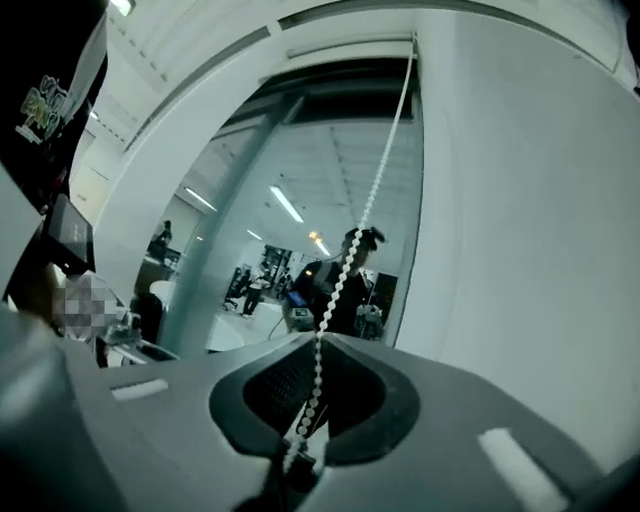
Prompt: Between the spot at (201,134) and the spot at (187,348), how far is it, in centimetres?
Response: approx. 90.6 cm

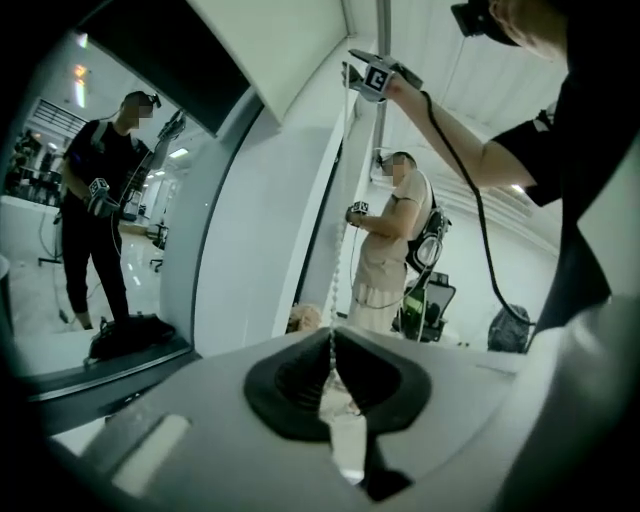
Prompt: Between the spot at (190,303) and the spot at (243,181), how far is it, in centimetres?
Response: approx. 48.2 cm

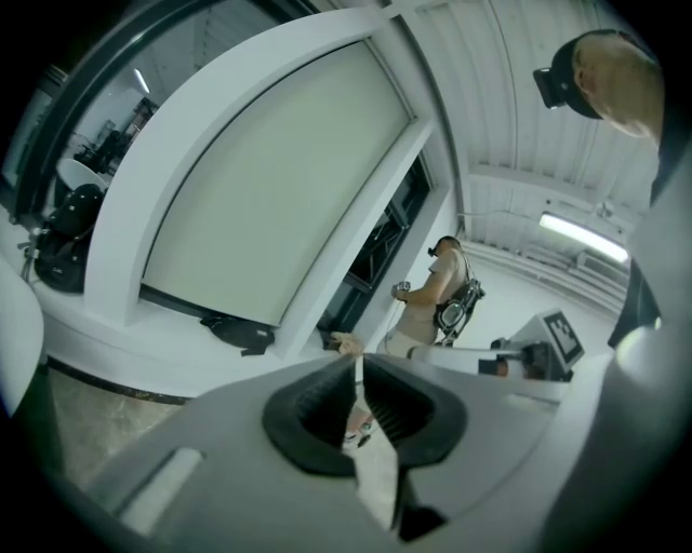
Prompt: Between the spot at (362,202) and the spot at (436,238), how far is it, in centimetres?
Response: approx. 113.1 cm

